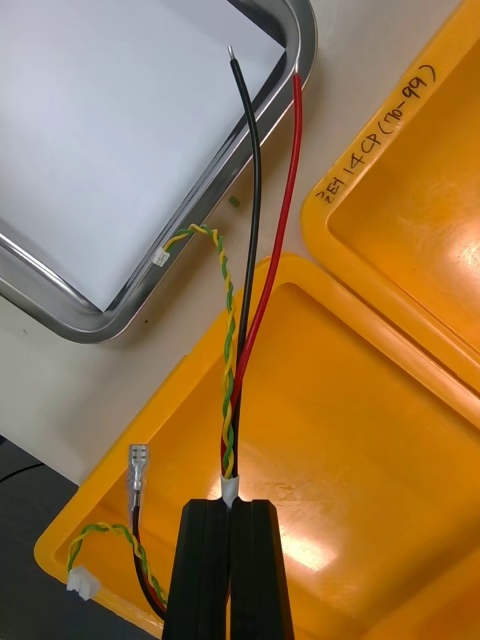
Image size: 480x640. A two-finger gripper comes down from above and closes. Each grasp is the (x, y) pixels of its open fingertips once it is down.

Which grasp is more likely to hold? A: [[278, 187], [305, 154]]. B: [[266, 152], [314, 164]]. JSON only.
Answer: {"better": "B", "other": "too_narrow"}

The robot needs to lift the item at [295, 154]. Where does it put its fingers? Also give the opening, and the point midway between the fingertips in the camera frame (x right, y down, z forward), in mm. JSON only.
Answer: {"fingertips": [[273, 163], [310, 178]], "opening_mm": 23, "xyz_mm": [34, -83, 220]}

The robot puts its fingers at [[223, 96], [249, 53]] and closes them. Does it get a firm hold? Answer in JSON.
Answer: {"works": true}

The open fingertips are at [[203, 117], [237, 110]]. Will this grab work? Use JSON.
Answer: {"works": false, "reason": "finger_hits_object"}

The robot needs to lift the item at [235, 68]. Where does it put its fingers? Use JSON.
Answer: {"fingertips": [[214, 77], [257, 61]]}

